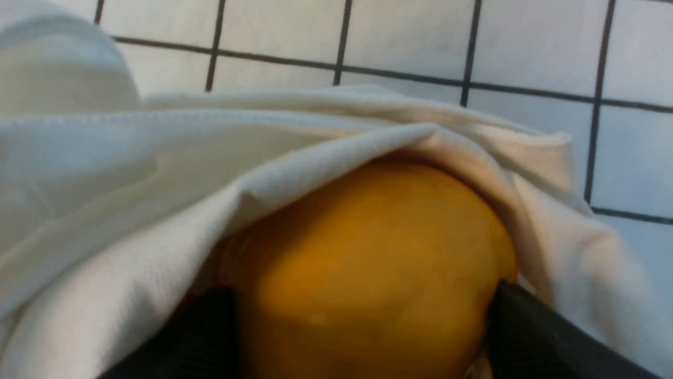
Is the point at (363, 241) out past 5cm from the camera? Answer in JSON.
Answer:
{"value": true}
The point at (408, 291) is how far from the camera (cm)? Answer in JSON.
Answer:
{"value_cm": 9.5}
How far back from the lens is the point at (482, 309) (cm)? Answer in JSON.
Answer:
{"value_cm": 10.5}
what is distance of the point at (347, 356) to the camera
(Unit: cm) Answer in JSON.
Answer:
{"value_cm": 9.4}
